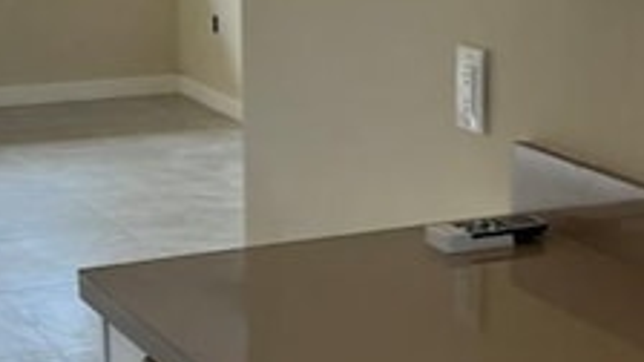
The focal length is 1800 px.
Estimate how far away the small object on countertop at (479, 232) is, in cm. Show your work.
Edge pixels: (426, 240), (548, 227)
Physical span ~ 14.8 cm
Span in the image = sqrt((548 - 426)**2 + (240 - 227)**2) = 123 px
Distance from the camera = focal length * physical span / span in the image = 1800 * 14.8 / 123 = 216.6 cm
